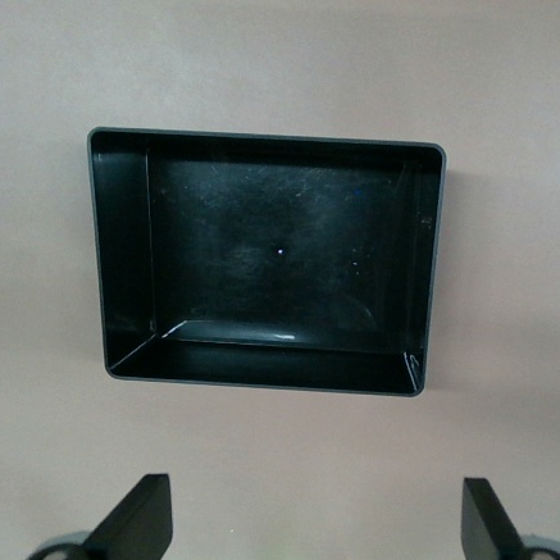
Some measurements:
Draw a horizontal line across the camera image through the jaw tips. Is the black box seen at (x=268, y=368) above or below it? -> above
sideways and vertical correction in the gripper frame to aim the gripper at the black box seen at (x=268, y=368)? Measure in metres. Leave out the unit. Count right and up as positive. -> [-0.078, -0.046]
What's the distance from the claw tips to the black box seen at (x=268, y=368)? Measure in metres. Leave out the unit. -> 0.379
